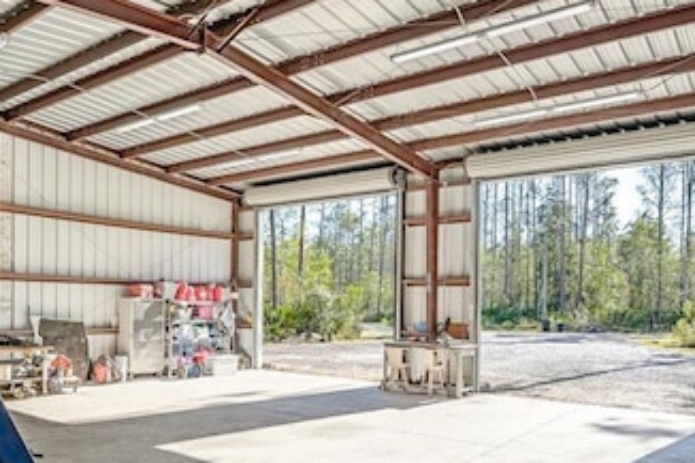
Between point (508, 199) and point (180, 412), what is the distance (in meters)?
35.6

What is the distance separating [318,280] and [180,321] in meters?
12.7

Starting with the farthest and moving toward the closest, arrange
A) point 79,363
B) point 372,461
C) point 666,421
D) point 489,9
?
point 79,363 > point 666,421 > point 489,9 > point 372,461

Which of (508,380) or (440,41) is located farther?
(508,380)

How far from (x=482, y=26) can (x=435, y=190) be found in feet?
17.9

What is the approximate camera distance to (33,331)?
1097 centimetres

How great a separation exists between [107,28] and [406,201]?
7.04 meters

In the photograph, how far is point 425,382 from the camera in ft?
35.4

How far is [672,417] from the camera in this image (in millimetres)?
8820

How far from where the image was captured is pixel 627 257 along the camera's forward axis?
113ft

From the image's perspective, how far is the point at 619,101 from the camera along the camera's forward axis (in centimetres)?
941

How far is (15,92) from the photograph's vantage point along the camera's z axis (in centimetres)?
981

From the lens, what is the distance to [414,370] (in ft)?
35.8

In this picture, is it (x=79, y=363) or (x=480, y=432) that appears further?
(x=79, y=363)

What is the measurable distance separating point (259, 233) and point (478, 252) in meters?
5.98

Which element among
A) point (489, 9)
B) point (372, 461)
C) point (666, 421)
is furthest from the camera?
point (666, 421)

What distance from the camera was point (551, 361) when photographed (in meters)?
16.4

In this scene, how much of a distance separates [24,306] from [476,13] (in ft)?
30.7

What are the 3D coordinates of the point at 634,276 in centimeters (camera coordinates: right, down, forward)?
(1529, 260, 3384)

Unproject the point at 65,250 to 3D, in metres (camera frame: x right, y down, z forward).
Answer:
(-5.72, 0.41, 11.83)

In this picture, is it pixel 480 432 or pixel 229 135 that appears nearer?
pixel 480 432

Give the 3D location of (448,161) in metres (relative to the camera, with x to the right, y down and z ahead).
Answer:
(1.96, -1.33, 12.43)

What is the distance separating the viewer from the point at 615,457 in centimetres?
632
